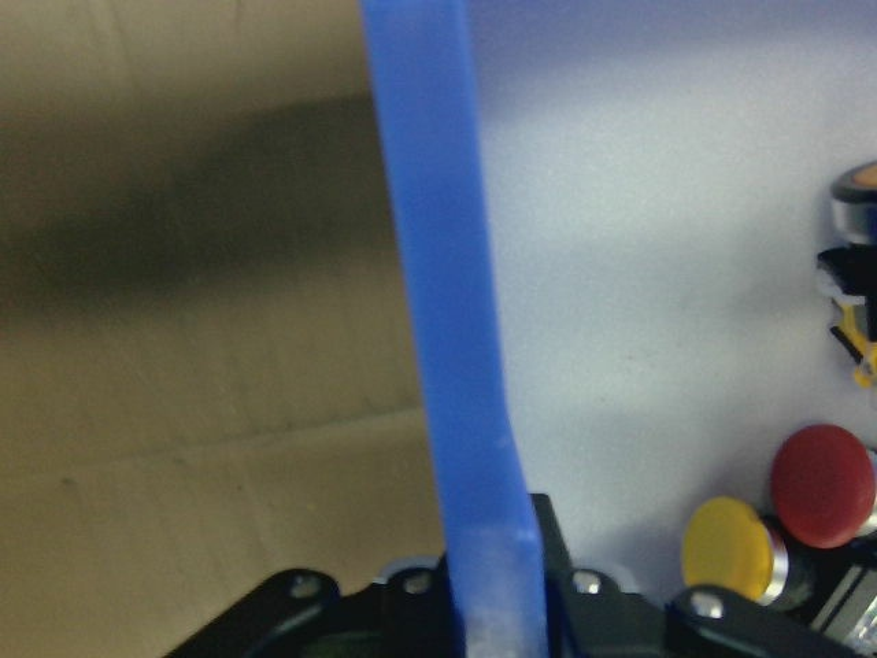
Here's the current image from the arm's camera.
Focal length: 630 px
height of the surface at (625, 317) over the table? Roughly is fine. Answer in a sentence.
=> The surface at (625, 317) is 0.00 m above the table.
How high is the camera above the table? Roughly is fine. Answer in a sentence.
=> The camera is 0.29 m above the table.
